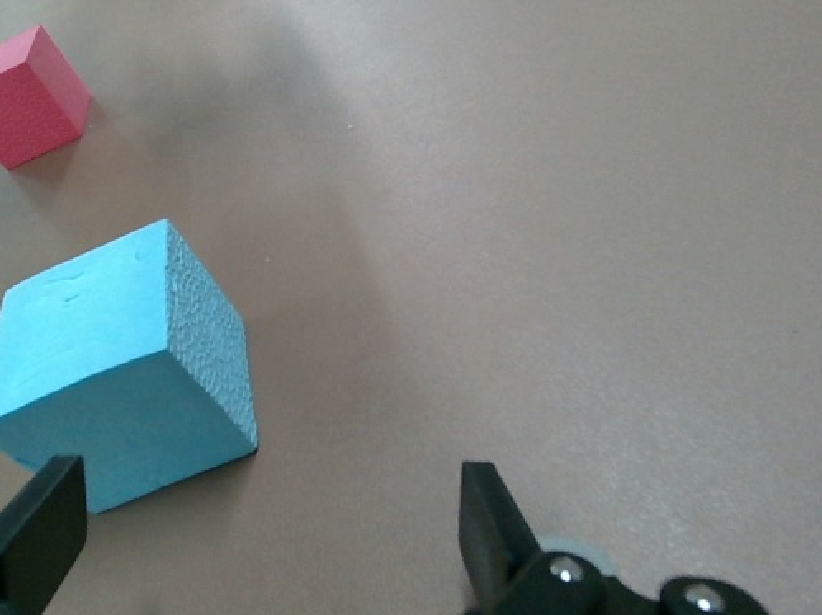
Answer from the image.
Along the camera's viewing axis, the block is 17.0 cm out.
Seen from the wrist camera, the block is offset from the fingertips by 4.5 cm to the left.
